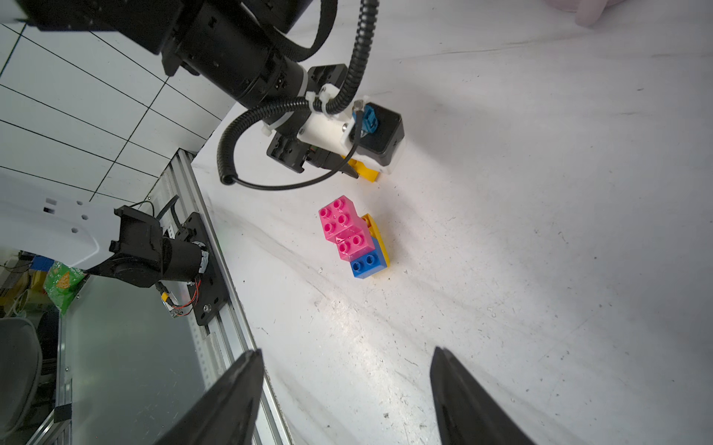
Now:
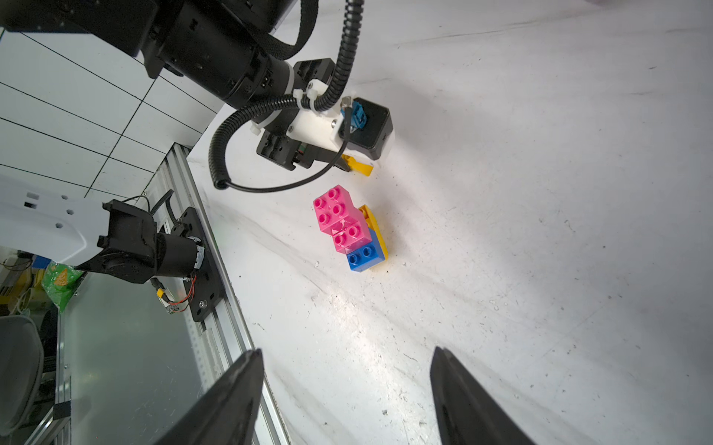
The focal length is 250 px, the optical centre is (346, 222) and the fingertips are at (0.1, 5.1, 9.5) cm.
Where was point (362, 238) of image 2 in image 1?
[365, 247]
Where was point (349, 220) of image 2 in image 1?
[353, 229]
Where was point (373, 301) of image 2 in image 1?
[375, 307]
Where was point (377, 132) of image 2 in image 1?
[388, 137]
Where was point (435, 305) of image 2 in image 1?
[434, 311]
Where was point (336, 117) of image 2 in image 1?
[347, 121]
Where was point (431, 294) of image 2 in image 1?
[431, 300]
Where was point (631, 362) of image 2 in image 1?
[621, 368]
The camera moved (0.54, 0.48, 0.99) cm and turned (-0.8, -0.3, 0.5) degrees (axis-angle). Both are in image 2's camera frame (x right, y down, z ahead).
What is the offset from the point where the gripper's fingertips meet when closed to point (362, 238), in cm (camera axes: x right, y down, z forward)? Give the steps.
Same point in image 1: (365, 247)
Lens distortion: small
With the camera's turn undone = (365, 247) rotated by (0.8, 0.3, -0.5) degrees = (366, 243)
Disparity in y = 243 - 238 = 5 px, too small to triangulate
Depth ≈ 23.3 cm
Right of the camera = (x - centre x) × depth / focal length = (362 - 346) × 23.3 / 250 = 1.5 cm
Down from the camera = (y - centre y) × depth / focal length = (238 - 222) × 23.3 / 250 = 1.5 cm
Offset = (right, down, depth) - fingertips = (1.5, 1.5, 23.3) - (0.1, 5.1, 9.5) = (1.4, -3.6, 13.8) cm
Between the fingers? no
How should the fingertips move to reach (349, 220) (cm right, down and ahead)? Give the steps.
Same point in image 1: (353, 229)
Lens distortion: small
With the camera's turn undone = (353, 229) rotated by (0.8, 0.3, -0.5) degrees = (354, 225)
Disparity in x = 354 - 349 = 5 px, too small to triangulate
Depth ≈ 23.1 cm
Right of the camera = (x - centre x) × depth / focal length = (349 - 346) × 23.1 / 250 = 0.3 cm
Down from the camera = (y - centre y) × depth / focal length = (220 - 222) × 23.1 / 250 = -0.2 cm
Offset = (right, down, depth) - fingertips = (0.3, -0.2, 23.1) - (0.1, 5.1, 9.5) = (0.2, -5.3, 13.6) cm
Between the fingers? no
